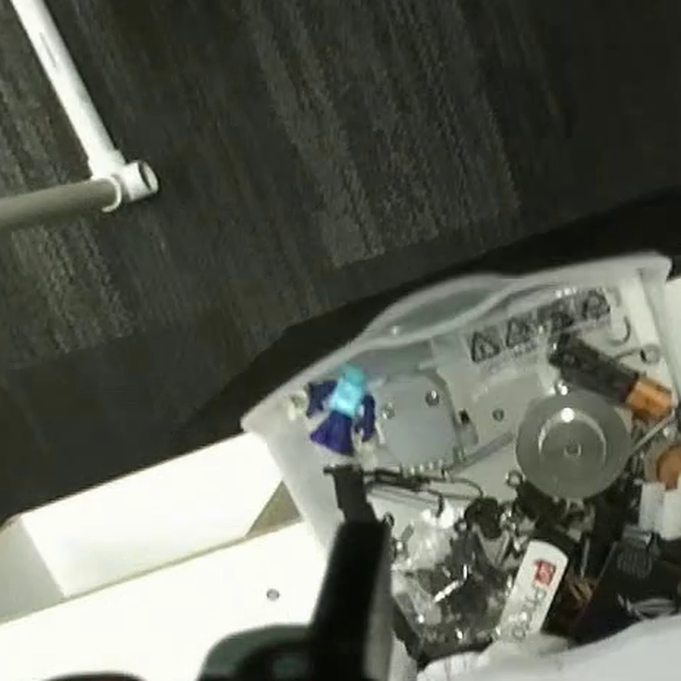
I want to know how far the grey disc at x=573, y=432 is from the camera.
Approximately 0.410 m.

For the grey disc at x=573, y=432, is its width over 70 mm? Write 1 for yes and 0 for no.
0

